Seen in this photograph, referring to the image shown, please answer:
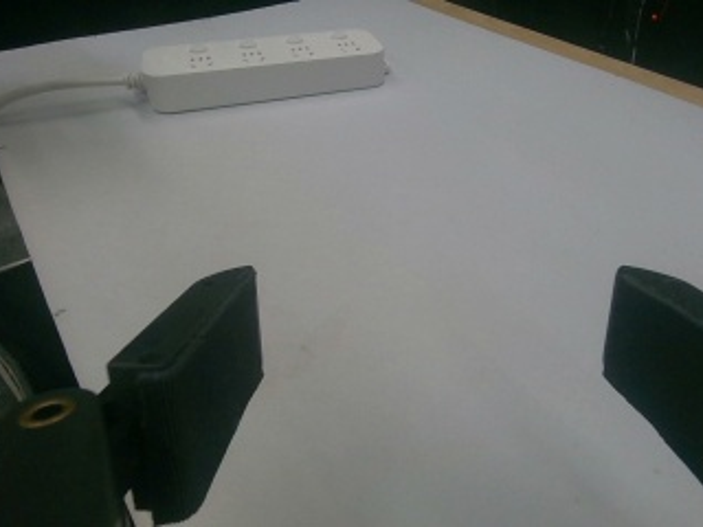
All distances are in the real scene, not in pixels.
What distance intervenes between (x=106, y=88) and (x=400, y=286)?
1.121 ft

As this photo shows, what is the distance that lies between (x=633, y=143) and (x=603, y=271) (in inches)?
6.47

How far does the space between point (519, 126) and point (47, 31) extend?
532 millimetres

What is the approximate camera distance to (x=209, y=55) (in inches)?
15.78

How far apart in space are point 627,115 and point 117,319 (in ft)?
1.36

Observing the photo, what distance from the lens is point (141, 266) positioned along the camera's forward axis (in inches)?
10.27

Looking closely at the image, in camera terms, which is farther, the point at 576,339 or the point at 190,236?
the point at 190,236

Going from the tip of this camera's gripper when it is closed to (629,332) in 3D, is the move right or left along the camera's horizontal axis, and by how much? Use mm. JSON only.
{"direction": "right", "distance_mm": 38}

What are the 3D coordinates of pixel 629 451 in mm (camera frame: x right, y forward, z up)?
(110, 181, -74)

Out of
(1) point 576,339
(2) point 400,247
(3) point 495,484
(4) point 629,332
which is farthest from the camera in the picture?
(2) point 400,247

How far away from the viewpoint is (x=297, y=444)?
0.19m

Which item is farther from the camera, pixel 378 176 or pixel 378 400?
pixel 378 176

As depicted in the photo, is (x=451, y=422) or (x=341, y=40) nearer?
(x=451, y=422)

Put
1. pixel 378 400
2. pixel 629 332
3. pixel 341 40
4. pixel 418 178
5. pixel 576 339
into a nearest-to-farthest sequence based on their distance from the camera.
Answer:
pixel 629 332 → pixel 378 400 → pixel 576 339 → pixel 418 178 → pixel 341 40

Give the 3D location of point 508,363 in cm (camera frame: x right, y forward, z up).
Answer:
(7.1, 21.2, -4.5)

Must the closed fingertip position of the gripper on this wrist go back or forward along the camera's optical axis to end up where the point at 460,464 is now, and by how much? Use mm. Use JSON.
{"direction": "forward", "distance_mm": 68}

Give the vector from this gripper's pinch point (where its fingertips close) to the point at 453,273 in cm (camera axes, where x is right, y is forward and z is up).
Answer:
(4.0, 14.3, 0.1)

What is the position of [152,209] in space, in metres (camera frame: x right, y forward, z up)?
(-0.121, 0.298, 0.033)

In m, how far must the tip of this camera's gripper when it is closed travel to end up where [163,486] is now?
0.07

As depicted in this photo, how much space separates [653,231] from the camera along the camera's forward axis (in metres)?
0.28

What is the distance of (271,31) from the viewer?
0.54 metres

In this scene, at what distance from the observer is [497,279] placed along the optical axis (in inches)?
9.88

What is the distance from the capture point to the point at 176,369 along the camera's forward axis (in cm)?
6.7

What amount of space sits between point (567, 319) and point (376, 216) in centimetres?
12.4

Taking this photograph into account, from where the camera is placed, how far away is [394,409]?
7.75 inches

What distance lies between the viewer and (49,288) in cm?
25.0

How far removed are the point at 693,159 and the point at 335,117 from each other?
27.7 cm
